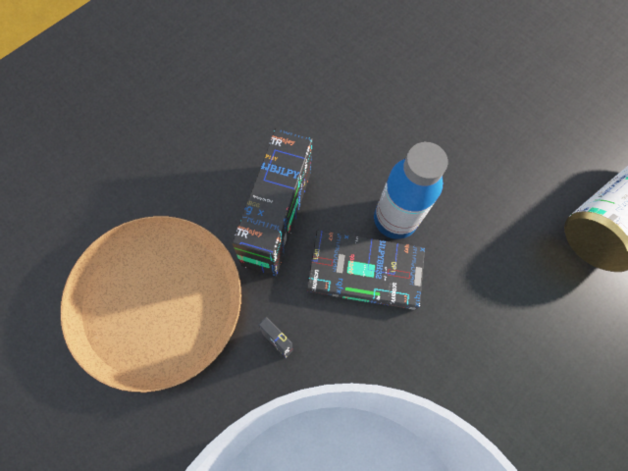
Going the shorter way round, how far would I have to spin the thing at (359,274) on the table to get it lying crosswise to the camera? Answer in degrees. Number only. 9
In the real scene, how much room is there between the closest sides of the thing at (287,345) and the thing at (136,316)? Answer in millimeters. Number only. 23
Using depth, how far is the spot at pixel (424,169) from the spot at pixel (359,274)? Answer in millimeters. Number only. 119
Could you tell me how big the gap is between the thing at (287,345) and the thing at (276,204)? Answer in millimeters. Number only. 47
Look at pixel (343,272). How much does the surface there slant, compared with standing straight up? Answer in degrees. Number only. 90
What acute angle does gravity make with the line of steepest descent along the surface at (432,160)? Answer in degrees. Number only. 90
